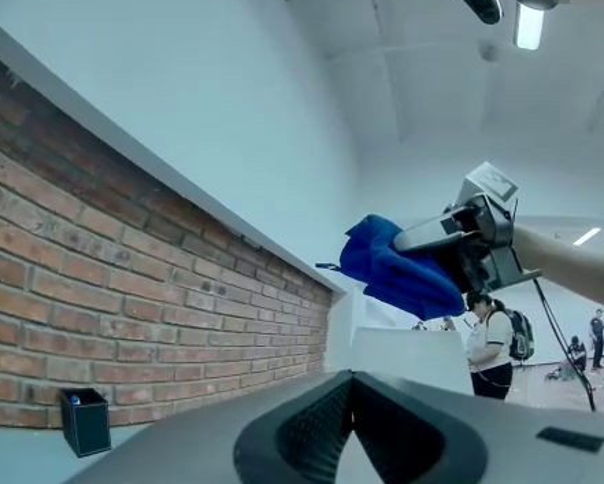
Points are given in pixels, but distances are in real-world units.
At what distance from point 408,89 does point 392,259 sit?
2.37 m

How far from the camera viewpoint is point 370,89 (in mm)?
1703

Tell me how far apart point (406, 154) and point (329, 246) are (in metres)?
1.54

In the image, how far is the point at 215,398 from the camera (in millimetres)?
646

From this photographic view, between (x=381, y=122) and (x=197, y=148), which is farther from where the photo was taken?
(x=381, y=122)

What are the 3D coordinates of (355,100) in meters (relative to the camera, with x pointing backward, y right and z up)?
(-1.847, 0.465, 1.426)

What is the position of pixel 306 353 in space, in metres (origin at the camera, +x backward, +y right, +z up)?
(-1.244, 0.004, -0.721)

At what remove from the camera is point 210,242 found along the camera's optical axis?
0.76m

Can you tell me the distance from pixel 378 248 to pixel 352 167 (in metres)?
1.98

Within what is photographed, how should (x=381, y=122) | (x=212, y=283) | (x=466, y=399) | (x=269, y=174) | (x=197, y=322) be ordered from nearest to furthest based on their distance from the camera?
(x=466, y=399), (x=197, y=322), (x=212, y=283), (x=269, y=174), (x=381, y=122)

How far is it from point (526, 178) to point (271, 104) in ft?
7.61

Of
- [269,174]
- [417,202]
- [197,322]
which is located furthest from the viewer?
[417,202]

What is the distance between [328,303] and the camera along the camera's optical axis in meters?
1.62

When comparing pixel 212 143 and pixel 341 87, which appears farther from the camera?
pixel 341 87

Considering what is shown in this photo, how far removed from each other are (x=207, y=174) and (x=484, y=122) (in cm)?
275.6

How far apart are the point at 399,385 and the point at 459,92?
2.61m

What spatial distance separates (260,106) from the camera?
2.690 feet

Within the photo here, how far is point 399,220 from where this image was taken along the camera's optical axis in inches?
69.67

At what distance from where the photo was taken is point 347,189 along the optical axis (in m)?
1.80

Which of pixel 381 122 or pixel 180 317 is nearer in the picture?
pixel 180 317

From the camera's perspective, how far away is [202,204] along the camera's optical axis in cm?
66.3

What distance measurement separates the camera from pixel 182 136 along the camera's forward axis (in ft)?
1.74

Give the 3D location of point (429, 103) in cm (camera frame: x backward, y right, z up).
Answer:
(-173.7, 124.5, 152.4)
